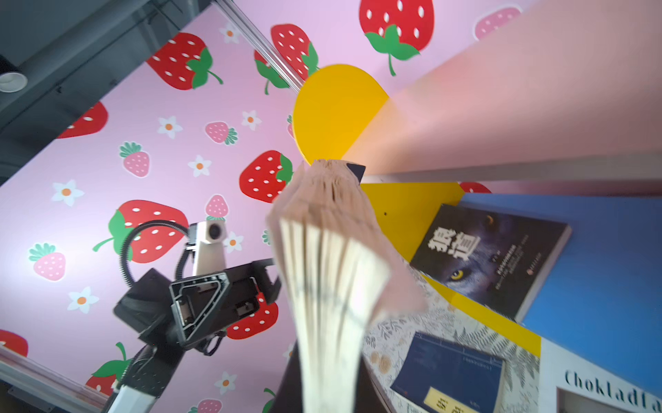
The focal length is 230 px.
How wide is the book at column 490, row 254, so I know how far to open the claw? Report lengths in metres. 0.145 m
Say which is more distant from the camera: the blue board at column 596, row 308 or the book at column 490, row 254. I'd go with the book.
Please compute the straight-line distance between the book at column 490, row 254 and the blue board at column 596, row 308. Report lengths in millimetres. Just about 125 mm.
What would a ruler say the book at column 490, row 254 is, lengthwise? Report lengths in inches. close to 8.2 in
